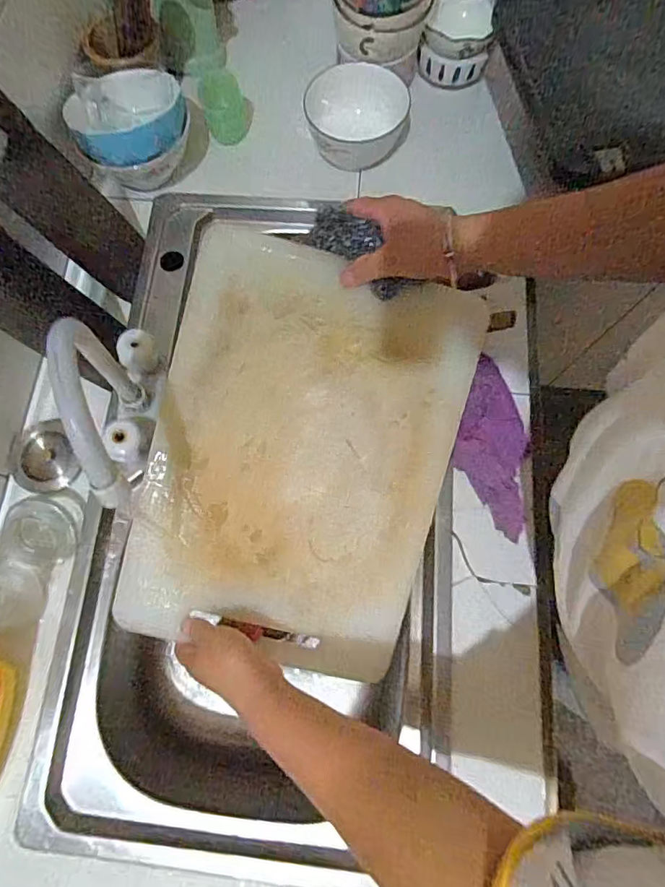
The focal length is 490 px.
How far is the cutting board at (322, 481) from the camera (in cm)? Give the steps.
Edges: (268, 234), (166, 639)
True size ~ 40.0 cm
Size in pixels = sqrt((268 - 166)**2 + (639 - 234)**2) = 418 px
Depth = focal length * true size / size in pixels = 490 * 40.0 / 418 = 46.9 cm
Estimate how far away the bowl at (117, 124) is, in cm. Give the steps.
Edges: (62, 116), (186, 116)
True size ~ 15.3 cm
Size in pixels = 186 - 62 = 124 px
Depth = focal length * true size / size in pixels = 490 * 15.3 / 124 = 60.5 cm
